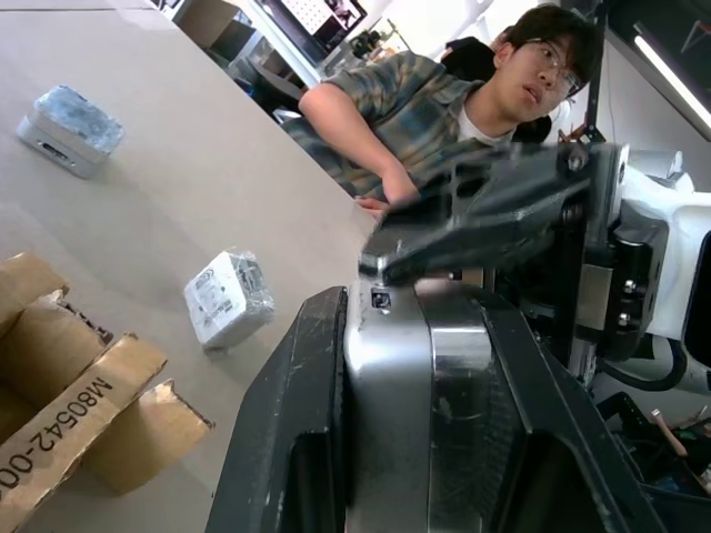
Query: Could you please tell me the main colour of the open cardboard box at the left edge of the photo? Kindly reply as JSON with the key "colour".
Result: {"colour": "brown"}
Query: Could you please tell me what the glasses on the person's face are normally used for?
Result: Glasses are normally worn to help a person see more clearly.
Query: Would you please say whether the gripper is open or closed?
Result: It looks closed.
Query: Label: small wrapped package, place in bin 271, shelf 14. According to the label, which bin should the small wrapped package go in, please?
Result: The small wrapped package should go in bin 271.
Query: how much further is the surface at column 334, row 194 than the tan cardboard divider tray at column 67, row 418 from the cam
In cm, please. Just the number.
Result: 46.1
